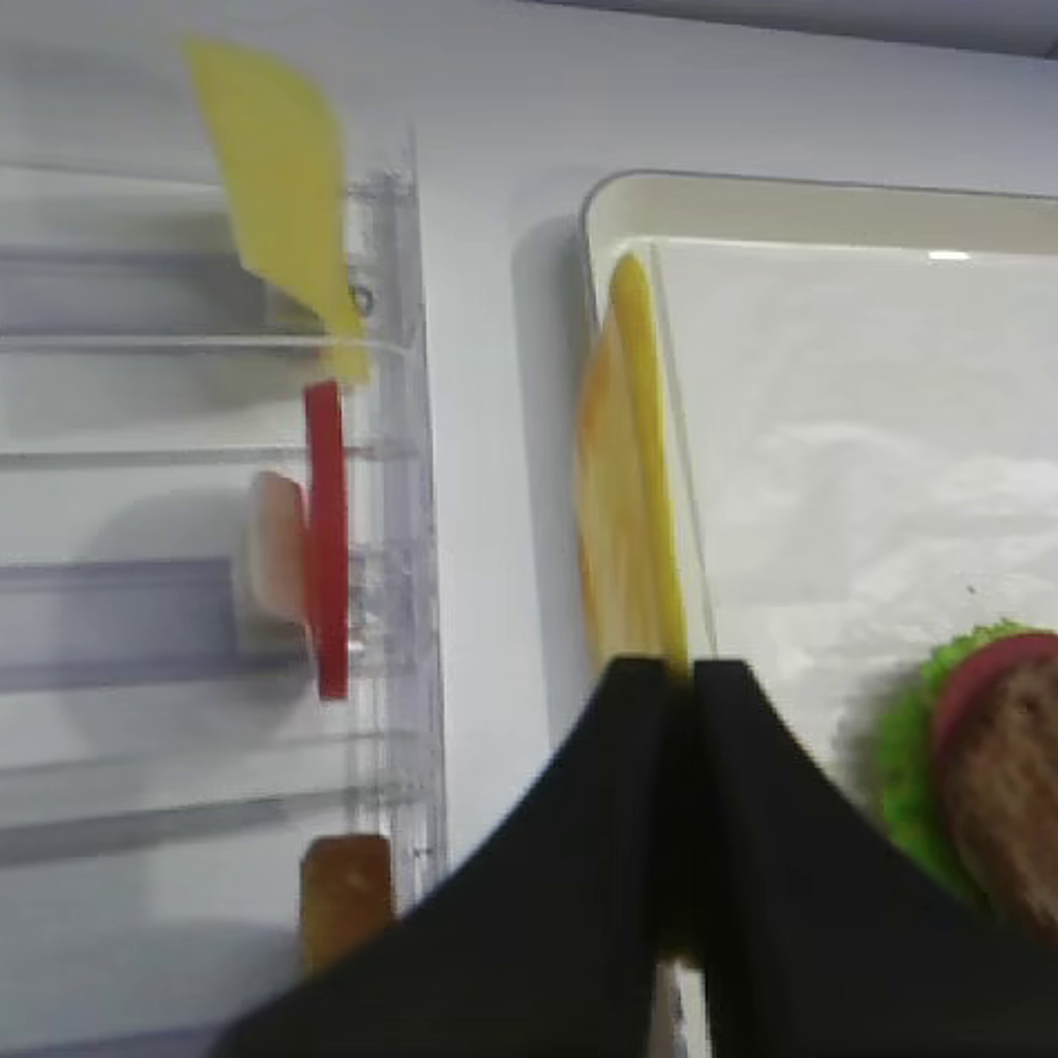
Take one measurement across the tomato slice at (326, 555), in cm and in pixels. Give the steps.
Physical span ≈ 7.8 cm
Endpoints: (326, 382), (326, 697)
Span in pixels = 697 - 382 = 315 px
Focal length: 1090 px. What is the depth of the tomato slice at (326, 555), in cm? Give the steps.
Depth = focal length · physical span / span in pixels = 1090 · 7.8 / 315 = 27.0 cm
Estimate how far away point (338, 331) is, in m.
0.32
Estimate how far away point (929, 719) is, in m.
0.32
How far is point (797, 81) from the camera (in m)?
0.47
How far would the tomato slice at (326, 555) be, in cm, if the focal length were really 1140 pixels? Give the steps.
Depth = focal length · physical span / span in pixels = 1140 · 7.8 / 315 = 28.2 cm
